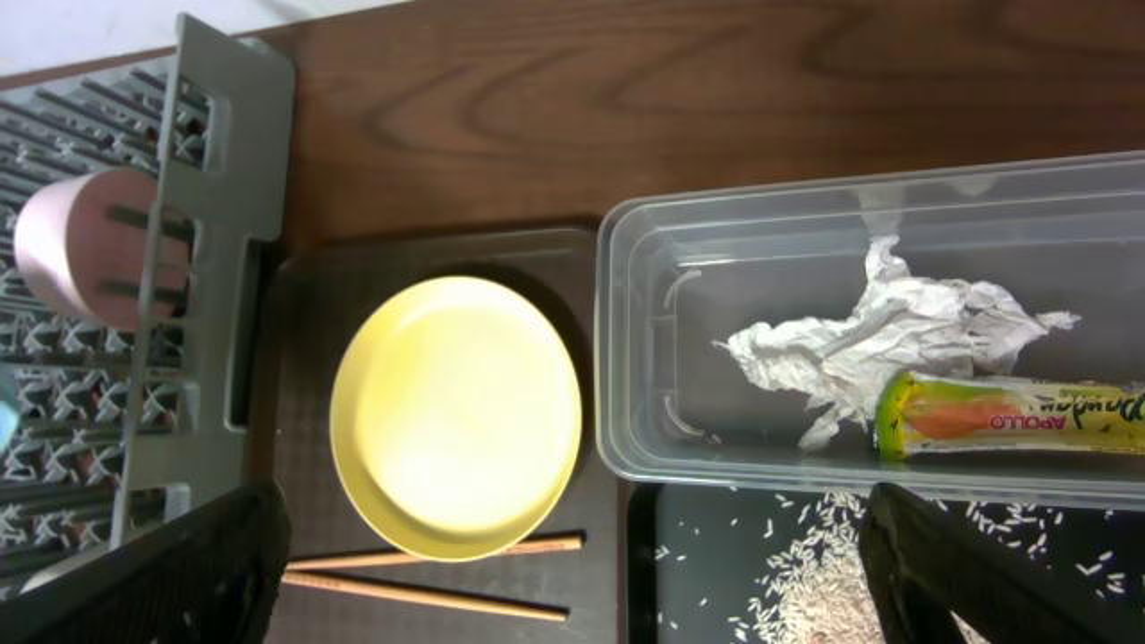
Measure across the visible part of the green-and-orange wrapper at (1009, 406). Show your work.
True size ≈ 3.4 cm
Edges: (1009, 378), (1009, 448)
Apparent size = 448 - 378 = 70 px
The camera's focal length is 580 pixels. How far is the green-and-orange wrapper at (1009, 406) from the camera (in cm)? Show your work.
Depth = focal length · true size / apparent size = 580 · 3.4 / 70 = 28.2 cm
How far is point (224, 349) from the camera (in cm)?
42.8
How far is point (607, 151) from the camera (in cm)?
40.0
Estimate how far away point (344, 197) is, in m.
0.464
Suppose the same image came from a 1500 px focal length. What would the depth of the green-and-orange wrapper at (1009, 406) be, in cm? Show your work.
Depth = focal length · true size / apparent size = 1500 · 3.4 / 70 = 72.9 cm
